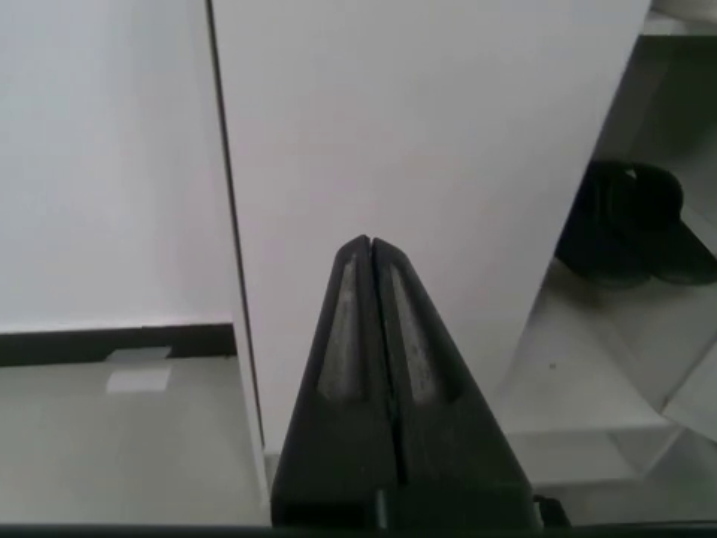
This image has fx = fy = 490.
Depth of point 602,392 from the viewer? Use cm. No need to be exact. Format: JSON -> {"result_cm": 71}
Which one is more distant from the lens: point 148,24 or point 608,50? Format: JSON -> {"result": "point 148,24"}
how far behind point 531,284, depth-wise, is point 632,166? Use cm. No need to be exact. Format: JSON -> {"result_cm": 15}
In this picture, how far from the camera is point 563,79? Use cm. No need to be exact. Format: JSON -> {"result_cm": 32}
What's the depth to point 165,121? Use cm. No need to be exact. Format: JSON -> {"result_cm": 62}
Tell me how far it is between point 563,79 and point 148,24. Use cm. No need to be exact. Format: JSON -> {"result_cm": 46}
